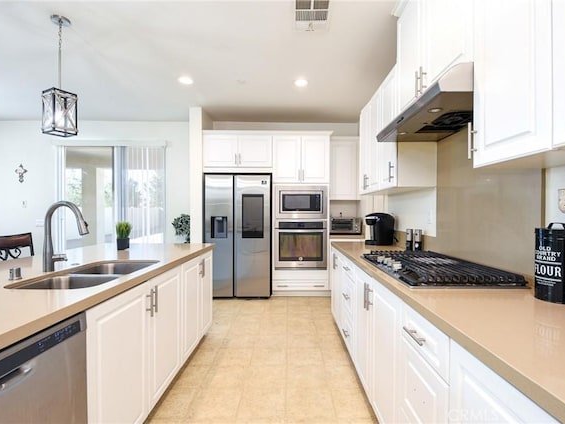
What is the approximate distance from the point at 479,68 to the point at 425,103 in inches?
9.8

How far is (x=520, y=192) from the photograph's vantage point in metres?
1.34

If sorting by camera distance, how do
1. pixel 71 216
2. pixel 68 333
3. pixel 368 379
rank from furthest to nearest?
pixel 71 216
pixel 368 379
pixel 68 333

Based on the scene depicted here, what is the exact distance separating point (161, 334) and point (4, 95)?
406 centimetres

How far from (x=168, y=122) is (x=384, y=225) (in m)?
3.92

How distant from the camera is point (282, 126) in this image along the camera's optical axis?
4909 mm

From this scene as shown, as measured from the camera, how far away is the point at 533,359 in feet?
2.07

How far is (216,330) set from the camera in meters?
3.12

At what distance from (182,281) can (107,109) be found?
3.49 meters

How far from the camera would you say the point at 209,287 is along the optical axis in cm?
286

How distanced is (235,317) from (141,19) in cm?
293

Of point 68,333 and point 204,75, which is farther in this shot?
point 204,75

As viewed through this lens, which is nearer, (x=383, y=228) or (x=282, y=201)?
(x=383, y=228)

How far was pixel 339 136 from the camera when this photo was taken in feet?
15.9

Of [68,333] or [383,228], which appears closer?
[68,333]

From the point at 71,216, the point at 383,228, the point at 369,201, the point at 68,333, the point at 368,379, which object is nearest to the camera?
the point at 68,333

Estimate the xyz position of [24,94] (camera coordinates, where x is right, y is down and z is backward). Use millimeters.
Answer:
(-3163, -1444, -3850)

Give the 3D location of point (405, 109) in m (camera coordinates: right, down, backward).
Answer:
(0.68, -0.57, -1.66)

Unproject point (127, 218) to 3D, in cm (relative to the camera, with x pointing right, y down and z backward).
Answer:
(-249, 10, -500)

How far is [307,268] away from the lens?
14.0 feet

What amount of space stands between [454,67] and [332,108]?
10.2 feet

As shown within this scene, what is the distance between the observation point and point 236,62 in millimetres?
2904

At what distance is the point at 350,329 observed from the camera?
230 cm
